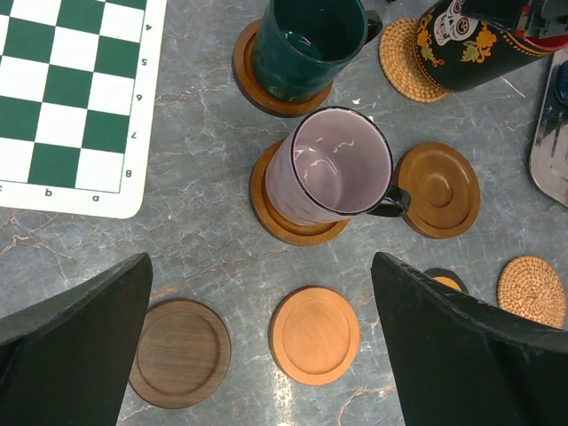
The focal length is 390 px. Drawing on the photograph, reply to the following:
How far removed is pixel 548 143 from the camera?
0.514 meters

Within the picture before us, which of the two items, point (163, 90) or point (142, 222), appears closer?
point (142, 222)

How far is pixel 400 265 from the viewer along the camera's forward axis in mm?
126

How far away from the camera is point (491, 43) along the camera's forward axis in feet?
1.199

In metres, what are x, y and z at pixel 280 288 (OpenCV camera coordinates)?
(-0.004, 0.072, 0.366)

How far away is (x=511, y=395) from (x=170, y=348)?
298mm

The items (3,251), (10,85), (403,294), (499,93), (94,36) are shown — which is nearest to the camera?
(403,294)

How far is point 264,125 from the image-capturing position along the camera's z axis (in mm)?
390

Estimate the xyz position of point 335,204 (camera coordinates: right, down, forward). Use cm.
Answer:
(4.9, -0.8, 38.1)

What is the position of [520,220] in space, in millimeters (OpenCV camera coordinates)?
(288, 9, 480)

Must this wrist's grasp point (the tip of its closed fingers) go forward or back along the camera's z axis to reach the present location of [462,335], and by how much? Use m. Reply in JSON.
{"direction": "back", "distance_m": 0.065}

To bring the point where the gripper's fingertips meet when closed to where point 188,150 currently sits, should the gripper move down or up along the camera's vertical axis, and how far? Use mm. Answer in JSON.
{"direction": "up", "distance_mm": 78}

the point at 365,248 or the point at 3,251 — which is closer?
the point at 3,251

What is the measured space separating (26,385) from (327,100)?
15.55 inches

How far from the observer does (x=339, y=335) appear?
37.1cm

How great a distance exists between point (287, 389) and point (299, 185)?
7.61 inches

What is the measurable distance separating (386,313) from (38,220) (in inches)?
11.74

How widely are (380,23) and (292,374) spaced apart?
13.30 inches

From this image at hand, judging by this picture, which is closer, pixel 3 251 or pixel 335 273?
pixel 3 251

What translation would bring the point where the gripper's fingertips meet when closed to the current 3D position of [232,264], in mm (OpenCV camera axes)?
(-40, 29, 207)

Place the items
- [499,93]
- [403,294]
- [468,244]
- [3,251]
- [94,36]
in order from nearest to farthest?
[403,294] < [3,251] < [94,36] < [468,244] < [499,93]

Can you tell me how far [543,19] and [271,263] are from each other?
282 millimetres

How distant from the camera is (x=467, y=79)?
417mm

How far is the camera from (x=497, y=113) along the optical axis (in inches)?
19.63

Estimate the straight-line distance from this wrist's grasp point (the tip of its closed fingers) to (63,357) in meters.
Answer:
0.079

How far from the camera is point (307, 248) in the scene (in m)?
0.382

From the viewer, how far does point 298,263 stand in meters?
0.377
